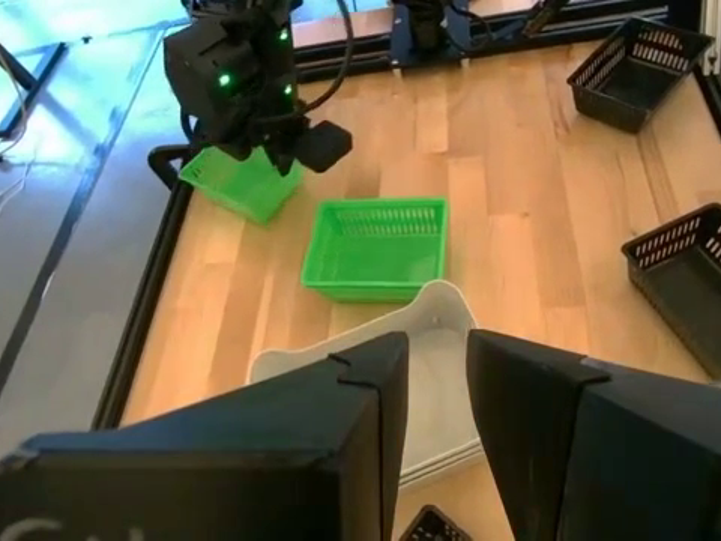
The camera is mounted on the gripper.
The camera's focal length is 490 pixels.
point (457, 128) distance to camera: 752 mm
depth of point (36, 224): 2299 mm
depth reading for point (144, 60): 2895 mm
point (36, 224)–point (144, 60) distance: 1194 mm
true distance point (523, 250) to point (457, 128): 257 mm
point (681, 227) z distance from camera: 512 mm
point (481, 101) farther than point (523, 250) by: 180 mm
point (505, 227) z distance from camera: 620 mm
